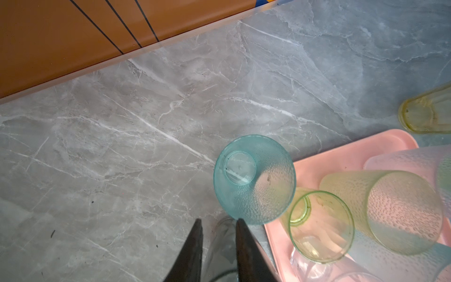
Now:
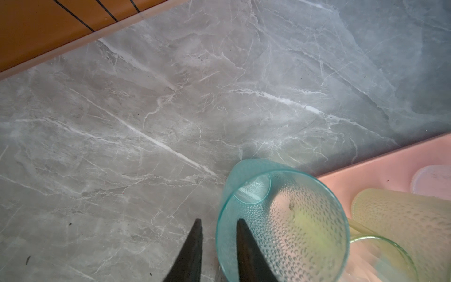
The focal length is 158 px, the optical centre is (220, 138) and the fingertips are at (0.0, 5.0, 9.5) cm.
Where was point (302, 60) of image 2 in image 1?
[278, 78]
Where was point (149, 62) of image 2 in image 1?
[165, 76]
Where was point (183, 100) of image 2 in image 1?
[190, 105]
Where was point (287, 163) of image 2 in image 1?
[268, 153]
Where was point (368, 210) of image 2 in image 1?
[331, 187]
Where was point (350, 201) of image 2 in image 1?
[318, 183]
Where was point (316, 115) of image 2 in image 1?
[289, 117]
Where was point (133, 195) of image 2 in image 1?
[146, 177]
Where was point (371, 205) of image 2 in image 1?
[333, 184]
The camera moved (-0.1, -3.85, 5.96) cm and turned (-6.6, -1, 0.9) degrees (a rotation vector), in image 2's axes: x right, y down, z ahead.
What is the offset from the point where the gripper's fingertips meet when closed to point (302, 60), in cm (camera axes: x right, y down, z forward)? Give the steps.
Same point in image 1: (278, 78)
Lens distortion: small
With the camera's turn undone = (278, 78) rotated by (6.6, 1, -0.9) degrees = (283, 55)
Disparity in x = 283 − 302 = -19 px
Pixels from centre = 283 − 220 = 63 px
Depth = (focal length × move right − pixels from centre × move ahead) / disparity = (158 × (-0.1) − 63 × 5.96) / (-19) = (-15.8 − 375.48) / (-19) = -391.28 / (-19) = 20.6 cm
Right of the camera ≈ 10.7 cm
Down from the camera ≈ -9.5 cm
Offset = (right, down, depth) − fingertips = (10.7, -9.5, 20.6) − (0.0, 5.0, 9.5) = (10.7, -14.5, 11.1) cm
Would the fingertips close on that exact spot? no
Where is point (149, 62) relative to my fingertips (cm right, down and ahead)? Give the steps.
Same point in image 1: (165, 76)
Lens distortion: small
With the camera's turn undone = (165, 76) rotated by (6.6, 1, -0.9) degrees = (164, 55)
Disparity in x = 164 − 149 = 15 px
Pixels from centre = 164 − 220 = -56 px
Depth = (focal length × move right − pixels from centre × move ahead) / disparity = (158 × (-0.1) − (-56) × 5.96) / 15 = (-15.8 − (-333.76)) / 15 = 317.96 / 15 = 21.2 cm
Right of the camera ≈ -9.5 cm
Down from the camera ≈ -9.6 cm
Offset = (right, down, depth) − fingertips = (-9.5, -9.6, 21.2) − (0.0, 5.0, 9.5) = (-9.5, -14.6, 11.7) cm
Would the fingertips close on that exact spot? no
